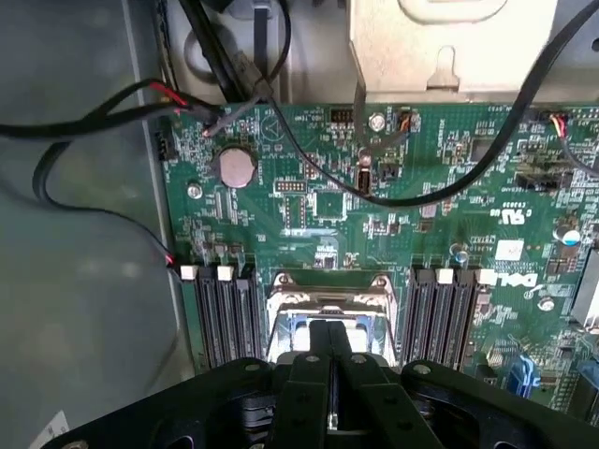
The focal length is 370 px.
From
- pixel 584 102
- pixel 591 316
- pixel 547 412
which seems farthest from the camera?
pixel 591 316

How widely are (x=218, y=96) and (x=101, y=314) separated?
122 millimetres

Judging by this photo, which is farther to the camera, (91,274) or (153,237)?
(153,237)

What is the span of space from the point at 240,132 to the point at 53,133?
9.8cm

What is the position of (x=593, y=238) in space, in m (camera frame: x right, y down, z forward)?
(0.154, 0.005, 0.191)

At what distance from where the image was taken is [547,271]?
0.199 m

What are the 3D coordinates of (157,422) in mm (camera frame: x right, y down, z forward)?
(-30, 42, 78)

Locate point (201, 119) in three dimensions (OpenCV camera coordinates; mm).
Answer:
(-40, -45, 153)

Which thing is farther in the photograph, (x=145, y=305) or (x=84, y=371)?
(x=145, y=305)

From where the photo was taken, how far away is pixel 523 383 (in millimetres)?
211

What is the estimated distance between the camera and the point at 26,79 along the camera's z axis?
0.114m

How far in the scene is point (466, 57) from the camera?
90 millimetres

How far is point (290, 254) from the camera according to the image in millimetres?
210

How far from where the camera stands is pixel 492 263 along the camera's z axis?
0.201 metres

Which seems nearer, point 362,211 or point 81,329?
point 81,329

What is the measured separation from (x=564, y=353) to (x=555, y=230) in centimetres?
8.3

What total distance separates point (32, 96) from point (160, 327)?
0.434 ft

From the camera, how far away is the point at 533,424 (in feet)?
0.250

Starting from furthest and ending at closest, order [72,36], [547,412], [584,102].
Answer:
[584,102], [72,36], [547,412]

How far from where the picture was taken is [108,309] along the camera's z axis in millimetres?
155

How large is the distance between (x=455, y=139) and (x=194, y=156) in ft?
0.433

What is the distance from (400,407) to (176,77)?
0.613 feet

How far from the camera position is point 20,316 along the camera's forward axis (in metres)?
0.109
